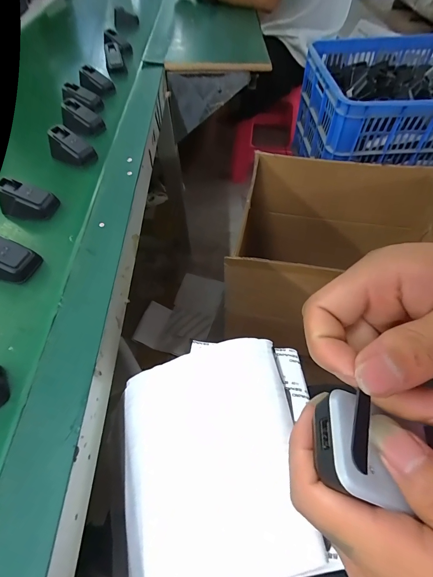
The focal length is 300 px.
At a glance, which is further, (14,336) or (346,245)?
(346,245)

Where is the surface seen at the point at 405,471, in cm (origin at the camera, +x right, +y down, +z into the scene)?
(7.7, 7.4, 12.2)

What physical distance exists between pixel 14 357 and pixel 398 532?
1.039 feet

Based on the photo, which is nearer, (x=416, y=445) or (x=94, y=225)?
(x=416, y=445)

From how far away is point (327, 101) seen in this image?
73.1cm

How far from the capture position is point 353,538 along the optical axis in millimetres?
115

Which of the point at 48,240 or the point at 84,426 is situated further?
the point at 48,240

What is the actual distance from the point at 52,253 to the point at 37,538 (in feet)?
0.915

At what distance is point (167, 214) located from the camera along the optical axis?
4.934ft

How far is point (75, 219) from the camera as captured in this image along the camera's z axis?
403 mm

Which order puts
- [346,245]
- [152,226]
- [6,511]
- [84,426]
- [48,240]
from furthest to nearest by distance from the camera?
[152,226] > [346,245] > [48,240] > [84,426] > [6,511]

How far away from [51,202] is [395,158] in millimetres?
754

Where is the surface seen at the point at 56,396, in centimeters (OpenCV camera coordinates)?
(-13.9, 9.4, 26.3)

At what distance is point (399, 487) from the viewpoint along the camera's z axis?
122 millimetres

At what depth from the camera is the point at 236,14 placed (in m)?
0.974

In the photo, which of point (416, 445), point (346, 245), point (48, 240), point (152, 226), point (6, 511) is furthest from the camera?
point (152, 226)

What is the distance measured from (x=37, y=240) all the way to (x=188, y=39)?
1.034 metres

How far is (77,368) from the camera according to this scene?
0.275 meters

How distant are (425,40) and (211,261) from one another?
92.7 cm

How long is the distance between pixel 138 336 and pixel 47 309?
0.776 m

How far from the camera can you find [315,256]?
36.59 inches

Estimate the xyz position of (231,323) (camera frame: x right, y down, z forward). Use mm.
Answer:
(35, 85, 732)

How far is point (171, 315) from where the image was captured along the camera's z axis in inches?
44.14
